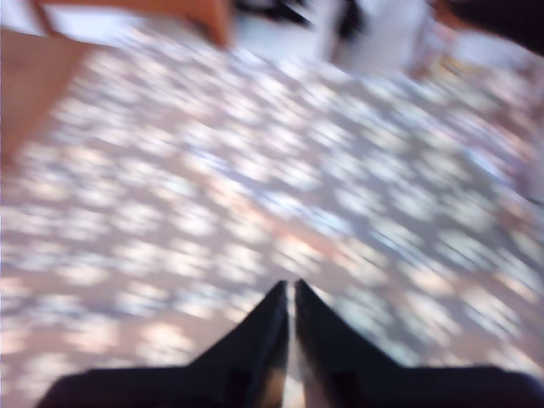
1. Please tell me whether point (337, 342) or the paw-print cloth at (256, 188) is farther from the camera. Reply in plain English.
My answer is the paw-print cloth at (256, 188).
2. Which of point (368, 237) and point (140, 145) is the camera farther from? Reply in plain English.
point (140, 145)
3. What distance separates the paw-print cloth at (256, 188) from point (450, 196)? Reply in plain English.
17.3 centimetres or so.
